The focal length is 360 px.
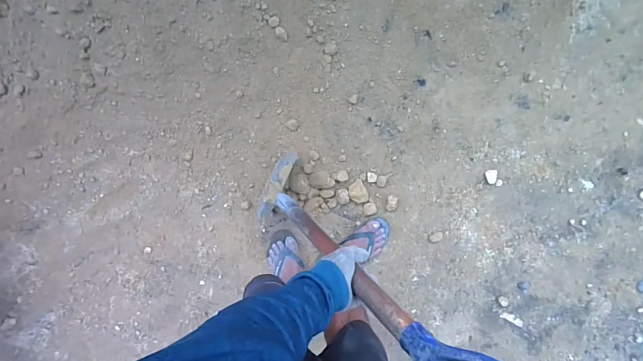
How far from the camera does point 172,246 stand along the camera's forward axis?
3.918ft

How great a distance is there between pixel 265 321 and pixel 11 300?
124.0cm

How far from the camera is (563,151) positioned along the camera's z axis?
114.7cm

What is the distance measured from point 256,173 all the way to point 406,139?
0.50 metres

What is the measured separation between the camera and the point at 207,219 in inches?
47.05

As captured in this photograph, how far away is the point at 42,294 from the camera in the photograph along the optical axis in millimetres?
1190

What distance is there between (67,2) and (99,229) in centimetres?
67.6

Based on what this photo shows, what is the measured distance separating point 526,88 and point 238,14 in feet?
2.99

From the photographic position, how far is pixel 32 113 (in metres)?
1.12

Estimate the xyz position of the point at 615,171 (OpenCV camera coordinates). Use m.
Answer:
(0.937, -0.030, 1.144)

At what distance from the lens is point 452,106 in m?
1.15

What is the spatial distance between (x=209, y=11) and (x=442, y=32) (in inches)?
27.87

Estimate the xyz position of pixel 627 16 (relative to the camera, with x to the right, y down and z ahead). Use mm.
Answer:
(929, -499, 1093)

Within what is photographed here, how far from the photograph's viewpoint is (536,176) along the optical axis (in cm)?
115.7

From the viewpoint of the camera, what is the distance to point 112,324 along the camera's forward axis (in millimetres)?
1192

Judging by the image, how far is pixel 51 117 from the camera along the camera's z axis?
1117 millimetres

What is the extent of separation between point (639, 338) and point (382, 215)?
91.4 centimetres

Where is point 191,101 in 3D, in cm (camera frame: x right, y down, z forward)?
(-40.6, -24.8, 112.4)
